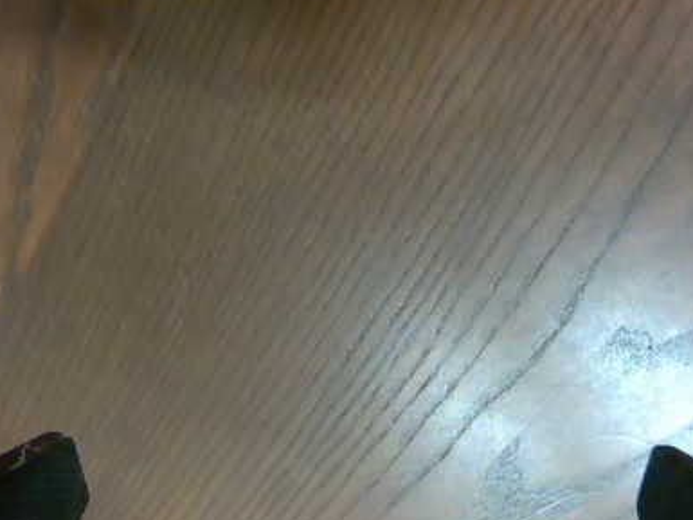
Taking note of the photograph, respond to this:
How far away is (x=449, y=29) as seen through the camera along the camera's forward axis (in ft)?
0.557

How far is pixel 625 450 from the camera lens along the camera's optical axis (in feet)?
0.684

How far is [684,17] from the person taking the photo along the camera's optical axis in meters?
0.163

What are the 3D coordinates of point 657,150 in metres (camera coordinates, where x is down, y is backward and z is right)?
(-0.033, -0.175, 0.094)

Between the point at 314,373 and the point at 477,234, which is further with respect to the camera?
the point at 314,373

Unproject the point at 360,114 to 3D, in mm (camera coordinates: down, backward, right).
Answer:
(-44, -179, 5)

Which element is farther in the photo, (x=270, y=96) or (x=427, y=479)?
(x=427, y=479)

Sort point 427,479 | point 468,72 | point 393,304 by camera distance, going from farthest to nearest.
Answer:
point 427,479
point 393,304
point 468,72

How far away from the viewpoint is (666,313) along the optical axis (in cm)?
19.1

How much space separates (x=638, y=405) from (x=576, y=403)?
0.070 ft

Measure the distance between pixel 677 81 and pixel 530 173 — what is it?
0.048m

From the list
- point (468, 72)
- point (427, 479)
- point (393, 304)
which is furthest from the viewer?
point (427, 479)

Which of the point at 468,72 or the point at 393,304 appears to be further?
the point at 393,304

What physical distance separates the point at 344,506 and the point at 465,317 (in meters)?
0.092

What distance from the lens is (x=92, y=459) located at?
0.230 metres

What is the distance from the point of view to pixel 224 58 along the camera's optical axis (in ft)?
0.583

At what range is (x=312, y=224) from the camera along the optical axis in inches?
7.54

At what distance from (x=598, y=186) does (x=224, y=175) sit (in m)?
0.118

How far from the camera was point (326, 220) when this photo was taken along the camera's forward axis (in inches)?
7.51

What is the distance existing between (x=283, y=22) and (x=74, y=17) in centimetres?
6.4

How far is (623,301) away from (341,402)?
103 mm

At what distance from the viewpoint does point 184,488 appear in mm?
230

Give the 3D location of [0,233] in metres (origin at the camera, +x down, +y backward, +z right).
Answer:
(-0.009, -0.202, -0.119)
